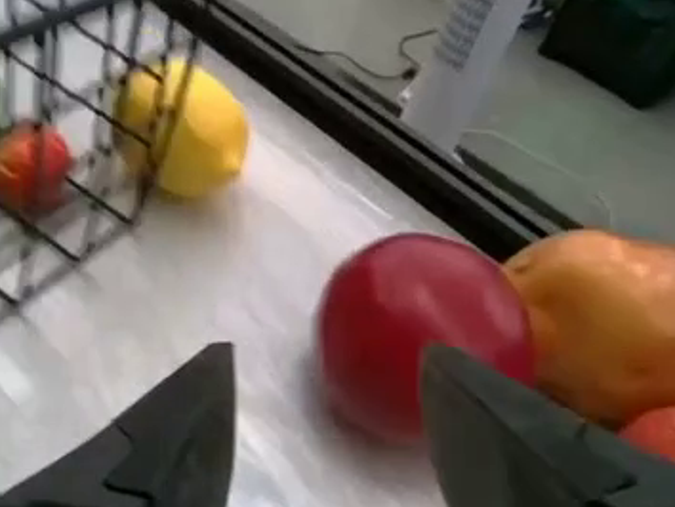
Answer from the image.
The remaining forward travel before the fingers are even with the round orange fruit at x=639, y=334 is 0.086m.
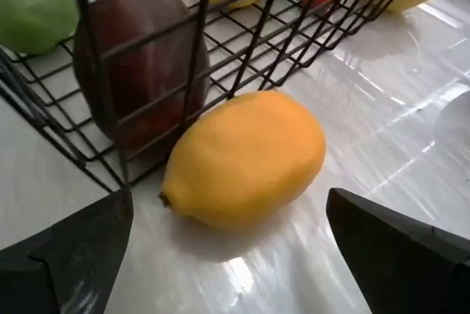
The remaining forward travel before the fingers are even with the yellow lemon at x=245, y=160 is 0.009m.
